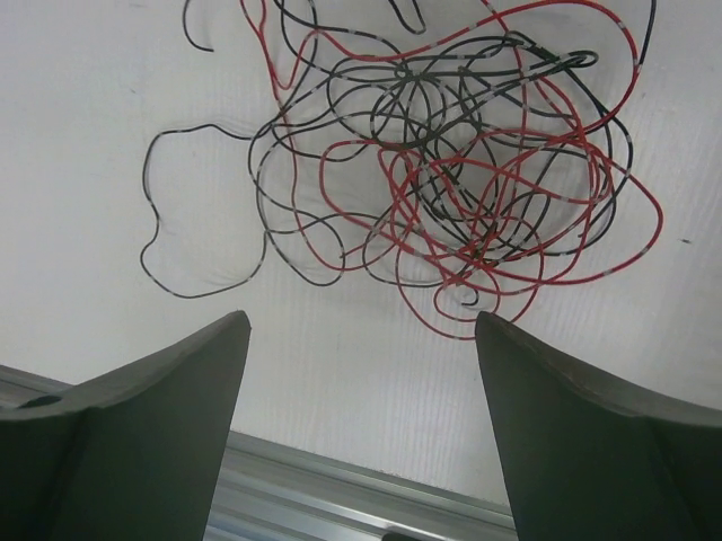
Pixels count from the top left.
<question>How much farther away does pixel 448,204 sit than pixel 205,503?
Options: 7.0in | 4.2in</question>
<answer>4.2in</answer>
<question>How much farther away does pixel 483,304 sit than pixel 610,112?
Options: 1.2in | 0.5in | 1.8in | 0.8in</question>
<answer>1.8in</answer>
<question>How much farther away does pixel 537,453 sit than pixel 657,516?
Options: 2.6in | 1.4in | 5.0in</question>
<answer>1.4in</answer>
